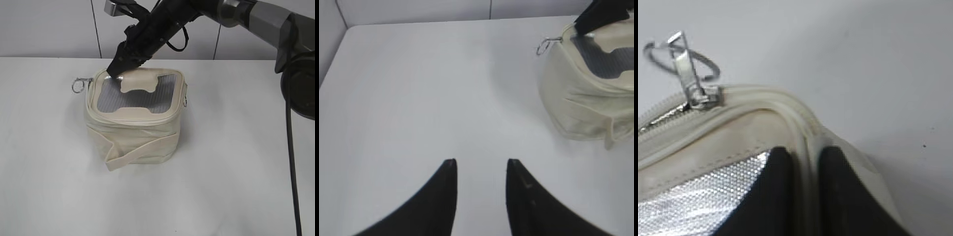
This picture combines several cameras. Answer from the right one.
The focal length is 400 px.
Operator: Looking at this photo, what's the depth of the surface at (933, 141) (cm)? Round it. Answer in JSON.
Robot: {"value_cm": 23}
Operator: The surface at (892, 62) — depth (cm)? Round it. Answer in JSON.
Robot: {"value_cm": 24}
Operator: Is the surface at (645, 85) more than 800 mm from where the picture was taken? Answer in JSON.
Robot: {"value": false}
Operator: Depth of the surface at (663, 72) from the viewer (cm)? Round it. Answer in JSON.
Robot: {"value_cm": 31}
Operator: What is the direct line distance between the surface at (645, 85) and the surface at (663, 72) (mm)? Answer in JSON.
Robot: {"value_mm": 19}
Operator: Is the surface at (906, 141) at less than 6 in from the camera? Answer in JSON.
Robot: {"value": false}
